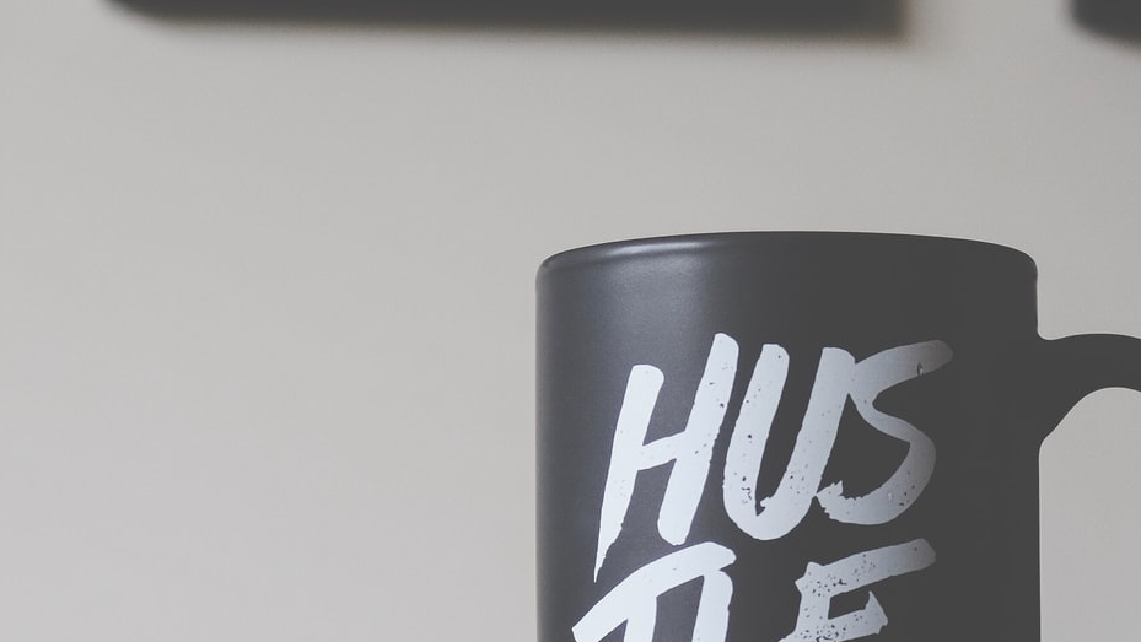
From the viewpoint of this photo, the black ceramic mug at pixel (829, 551) is 35.3 centimetres away.
From the viewpoint of this photo, the mug rim at pixel (743, 241) is 35.5 centimetres away.
Relative to the camera, the point at (668, 323) sits at a depth of 36.0 centimetres.
From the look of it, the point at (872, 333) is 35.5 centimetres from the camera.
Relative to the camera, the point at (706, 411) sits at a depth of 35.6 centimetres.
The distance from the black ceramic mug at pixel (829, 551) to the mug rim at pixel (743, 241) is 5.0 centimetres.
Measured in 3D, the distance from the point at (706, 411) to the point at (872, 333) is 2.9 centimetres.
